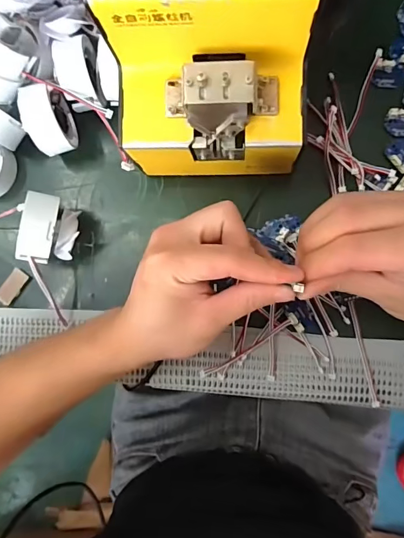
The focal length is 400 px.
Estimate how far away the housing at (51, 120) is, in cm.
32.9
